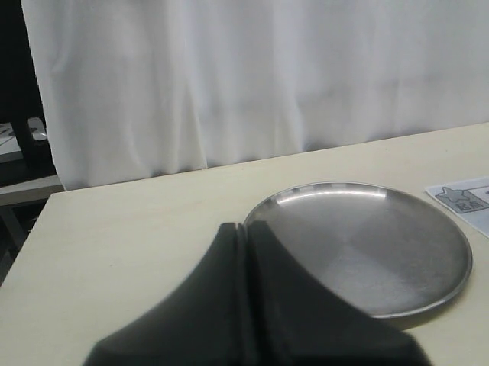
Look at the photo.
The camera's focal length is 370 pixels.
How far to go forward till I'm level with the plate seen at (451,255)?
0.249 metres
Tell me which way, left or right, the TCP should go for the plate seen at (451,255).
right
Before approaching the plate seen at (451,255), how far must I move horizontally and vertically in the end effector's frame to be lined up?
0.223 metres to the right; 0.162 metres down
